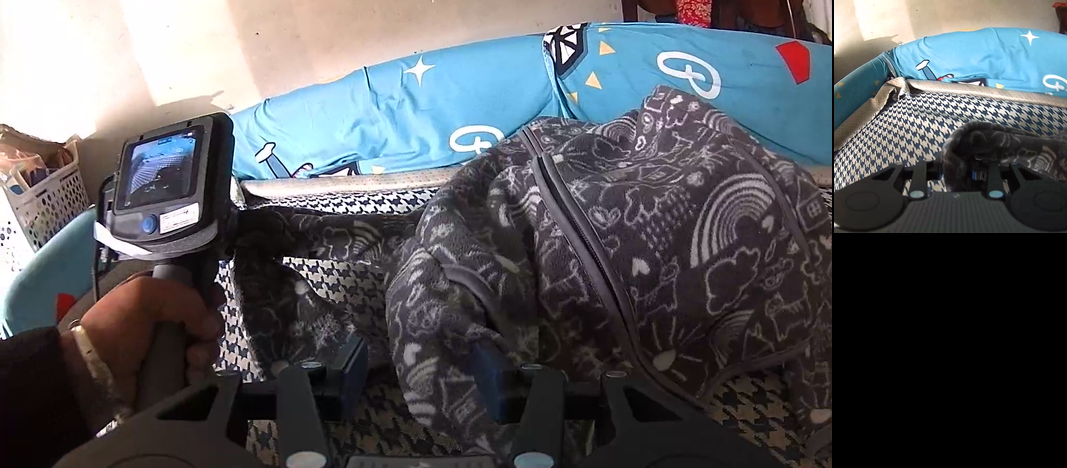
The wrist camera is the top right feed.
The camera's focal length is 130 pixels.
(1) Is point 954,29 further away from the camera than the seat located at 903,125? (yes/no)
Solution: Yes
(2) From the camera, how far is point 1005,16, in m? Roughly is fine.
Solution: 0.71m
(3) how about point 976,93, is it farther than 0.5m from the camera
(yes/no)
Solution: No
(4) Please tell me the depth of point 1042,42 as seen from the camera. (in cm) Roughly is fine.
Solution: 23cm
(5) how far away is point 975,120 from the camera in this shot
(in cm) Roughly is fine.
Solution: 28cm
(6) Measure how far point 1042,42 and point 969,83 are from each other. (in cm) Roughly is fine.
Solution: 23cm
